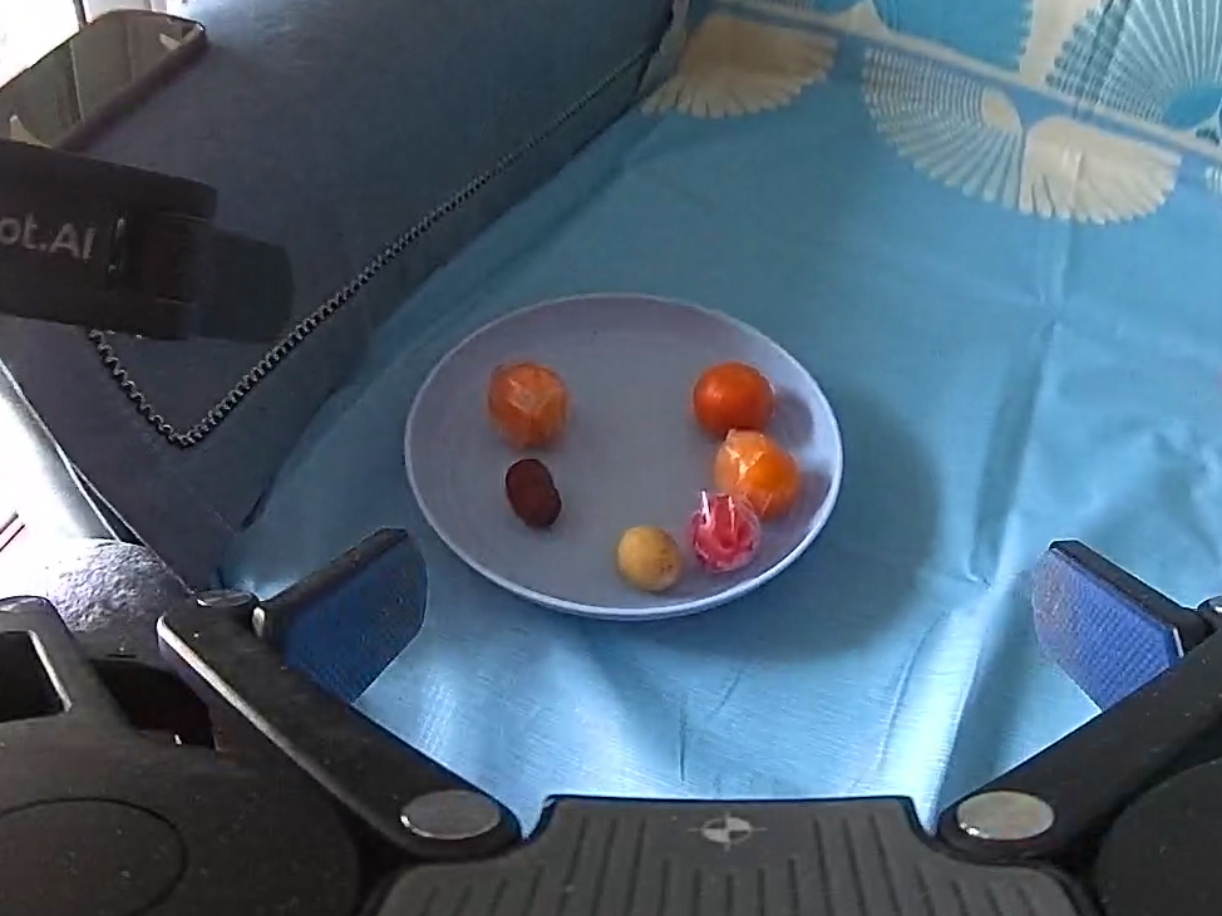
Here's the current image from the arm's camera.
Splitting the image with a vertical line between the dark date and the wrapped red fruit located at (728, 531), is the wrapped red fruit located at (728, 531) in the left or right part? right
A tight bounding box around the dark date must grow to also include the wrapped red fruit located at (728, 531). Which side edge has to be pushed outward, the left or right one? right
